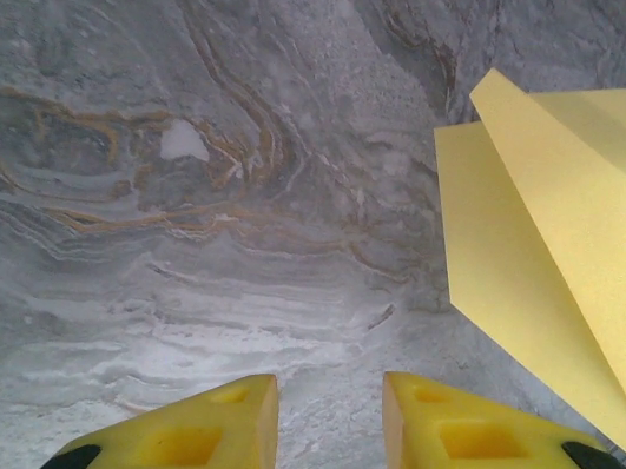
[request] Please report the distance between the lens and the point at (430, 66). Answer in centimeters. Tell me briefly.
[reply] Approximately 30.0 cm.
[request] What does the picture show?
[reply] It shows a folded yellow paper object on a grey marble-look surface, with a gripper's two yellow fingers in front.
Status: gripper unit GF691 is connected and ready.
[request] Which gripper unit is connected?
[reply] GF691
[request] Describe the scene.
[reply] A folded yellow paper object sits at the right edge, partly out of view, on a grey marble-patterned surface with white and tan veins. Two yellow gripper fingers reach in from the bottom of the picture.
